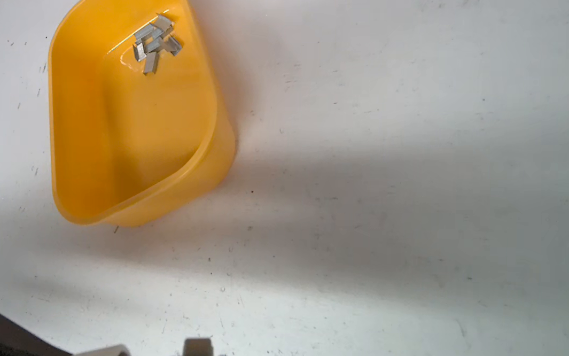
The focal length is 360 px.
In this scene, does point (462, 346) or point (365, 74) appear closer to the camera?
point (462, 346)

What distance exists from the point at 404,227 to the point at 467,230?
0.033m

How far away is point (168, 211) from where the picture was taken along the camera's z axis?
0.979 ft

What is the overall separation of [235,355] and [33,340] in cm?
17.1

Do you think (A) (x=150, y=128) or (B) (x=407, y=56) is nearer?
(B) (x=407, y=56)

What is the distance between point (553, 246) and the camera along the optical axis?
0.237 m

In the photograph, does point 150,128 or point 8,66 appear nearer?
point 150,128

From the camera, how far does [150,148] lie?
335mm

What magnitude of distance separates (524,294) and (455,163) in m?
0.077

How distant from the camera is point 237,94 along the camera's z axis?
0.328 meters

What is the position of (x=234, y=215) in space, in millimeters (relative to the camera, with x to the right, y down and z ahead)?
(-42, 28, 292)

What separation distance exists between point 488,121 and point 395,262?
10.2 cm

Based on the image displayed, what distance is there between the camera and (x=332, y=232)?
26.9 cm

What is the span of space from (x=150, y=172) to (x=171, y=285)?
0.102 meters

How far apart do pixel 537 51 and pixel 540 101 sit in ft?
0.110

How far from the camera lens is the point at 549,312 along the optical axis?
22.8 cm

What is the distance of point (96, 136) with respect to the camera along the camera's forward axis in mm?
346

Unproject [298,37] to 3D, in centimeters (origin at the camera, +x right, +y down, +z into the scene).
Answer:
(1.0, -11.6, 32.7)

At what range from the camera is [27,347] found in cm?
10.7

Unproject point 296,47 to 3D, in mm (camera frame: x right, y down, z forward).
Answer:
(8, -107, 325)

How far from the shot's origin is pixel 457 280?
0.795 feet

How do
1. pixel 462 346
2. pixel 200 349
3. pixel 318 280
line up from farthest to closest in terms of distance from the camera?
pixel 318 280 > pixel 462 346 > pixel 200 349

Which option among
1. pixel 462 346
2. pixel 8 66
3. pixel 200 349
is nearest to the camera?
pixel 200 349
